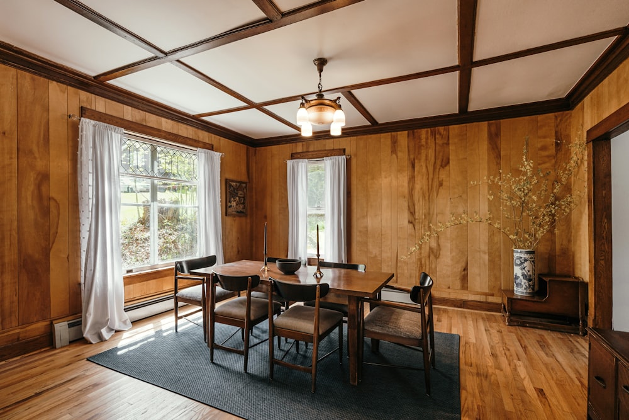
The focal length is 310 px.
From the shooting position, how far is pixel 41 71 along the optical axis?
2859 mm

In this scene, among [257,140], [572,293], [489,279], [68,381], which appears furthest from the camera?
[257,140]

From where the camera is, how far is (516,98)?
11.8 ft

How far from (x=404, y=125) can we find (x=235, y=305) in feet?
11.0

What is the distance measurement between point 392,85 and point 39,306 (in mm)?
4030

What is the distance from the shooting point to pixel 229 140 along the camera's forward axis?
514 centimetres

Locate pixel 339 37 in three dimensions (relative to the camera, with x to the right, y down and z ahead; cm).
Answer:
(19, -130, 237)

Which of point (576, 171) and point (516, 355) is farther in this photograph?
point (576, 171)

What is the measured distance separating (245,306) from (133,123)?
101 inches

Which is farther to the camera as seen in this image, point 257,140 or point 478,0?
point 257,140

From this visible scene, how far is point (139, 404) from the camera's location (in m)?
2.11

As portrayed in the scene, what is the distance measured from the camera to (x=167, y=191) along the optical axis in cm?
419

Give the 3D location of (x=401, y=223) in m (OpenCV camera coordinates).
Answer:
(1.27, 0.20, 4.57)

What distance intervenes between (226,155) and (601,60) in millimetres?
4590

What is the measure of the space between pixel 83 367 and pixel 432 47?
152 inches

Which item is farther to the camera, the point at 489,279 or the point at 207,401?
the point at 489,279

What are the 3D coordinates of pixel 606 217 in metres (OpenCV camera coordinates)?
(2.84, 0.07, 3.04)

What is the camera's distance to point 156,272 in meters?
3.95

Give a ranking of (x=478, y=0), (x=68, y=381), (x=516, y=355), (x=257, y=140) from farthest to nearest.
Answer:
(x=257, y=140) > (x=516, y=355) > (x=68, y=381) > (x=478, y=0)

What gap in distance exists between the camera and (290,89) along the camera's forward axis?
3352 millimetres

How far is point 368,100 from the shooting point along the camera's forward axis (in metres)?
3.68

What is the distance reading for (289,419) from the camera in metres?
1.95

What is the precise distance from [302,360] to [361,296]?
96cm
